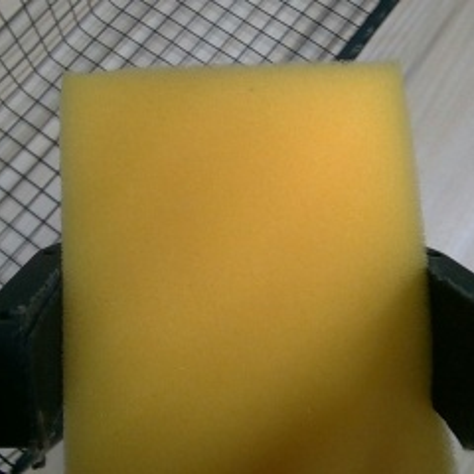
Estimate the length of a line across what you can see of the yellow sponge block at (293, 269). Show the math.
True size: about 6.5 cm
Endpoints: (63, 272), (422, 268)
Apparent size = sqrt((422 - 63)^2 + (272 - 268)^2) = 359 px
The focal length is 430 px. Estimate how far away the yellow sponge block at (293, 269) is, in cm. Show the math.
Depth = focal length * true size / apparent size = 430 * 6.5 / 359 = 7.8 cm
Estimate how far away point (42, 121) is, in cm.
24.5
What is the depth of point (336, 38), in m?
0.26
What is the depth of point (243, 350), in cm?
7.4
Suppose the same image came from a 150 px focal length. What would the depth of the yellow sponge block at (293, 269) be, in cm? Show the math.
Depth = focal length * true size / apparent size = 150 * 6.5 / 359 = 2.7 cm
